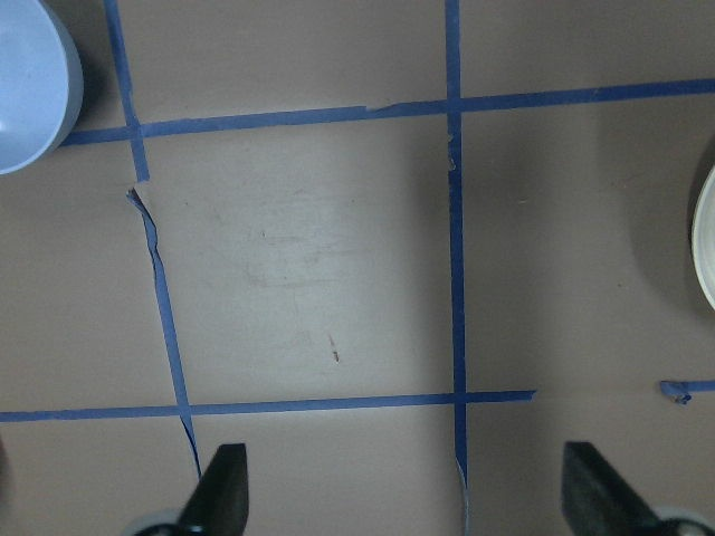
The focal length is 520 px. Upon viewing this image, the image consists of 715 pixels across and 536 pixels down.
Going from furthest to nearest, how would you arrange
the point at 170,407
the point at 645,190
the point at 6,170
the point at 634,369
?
the point at 170,407
the point at 634,369
the point at 645,190
the point at 6,170

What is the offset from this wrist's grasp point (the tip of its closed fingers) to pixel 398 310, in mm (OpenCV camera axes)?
(19, -24, 266)

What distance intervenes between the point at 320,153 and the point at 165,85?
0.409 feet

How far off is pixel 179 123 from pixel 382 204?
167 mm

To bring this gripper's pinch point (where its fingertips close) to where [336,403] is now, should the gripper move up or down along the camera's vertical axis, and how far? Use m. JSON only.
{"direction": "down", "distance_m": 0.059}

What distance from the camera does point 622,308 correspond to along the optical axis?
1.368ft

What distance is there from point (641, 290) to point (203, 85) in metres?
0.375

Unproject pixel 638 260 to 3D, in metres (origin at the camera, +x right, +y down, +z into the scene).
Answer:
(0.218, -0.007, 0.406)

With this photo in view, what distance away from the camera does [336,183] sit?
401 millimetres

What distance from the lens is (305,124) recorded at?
1.278ft

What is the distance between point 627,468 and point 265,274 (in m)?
0.359

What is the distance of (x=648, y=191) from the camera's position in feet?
1.283

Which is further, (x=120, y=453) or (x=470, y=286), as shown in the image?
(x=120, y=453)

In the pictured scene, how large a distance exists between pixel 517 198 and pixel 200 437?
0.343 meters

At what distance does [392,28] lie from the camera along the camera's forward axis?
0.369 metres

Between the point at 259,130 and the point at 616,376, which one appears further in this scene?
the point at 616,376

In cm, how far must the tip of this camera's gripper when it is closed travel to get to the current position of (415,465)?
32.9

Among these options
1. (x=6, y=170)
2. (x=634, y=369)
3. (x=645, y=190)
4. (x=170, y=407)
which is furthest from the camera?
(x=170, y=407)

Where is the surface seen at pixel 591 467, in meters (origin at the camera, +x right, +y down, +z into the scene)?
(0.057, 0.049, 0.128)

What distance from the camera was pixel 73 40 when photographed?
38.0cm

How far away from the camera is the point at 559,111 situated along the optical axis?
379mm

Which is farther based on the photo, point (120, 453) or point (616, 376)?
point (120, 453)

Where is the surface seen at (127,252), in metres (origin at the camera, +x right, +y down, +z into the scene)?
(-0.190, -0.014, 0.423)

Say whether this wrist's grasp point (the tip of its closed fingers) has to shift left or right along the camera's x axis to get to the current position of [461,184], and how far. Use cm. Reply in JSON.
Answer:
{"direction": "right", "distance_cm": 6.5}

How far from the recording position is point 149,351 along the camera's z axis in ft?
1.464

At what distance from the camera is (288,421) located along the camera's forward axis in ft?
1.506

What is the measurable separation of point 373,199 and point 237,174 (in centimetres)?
10.7
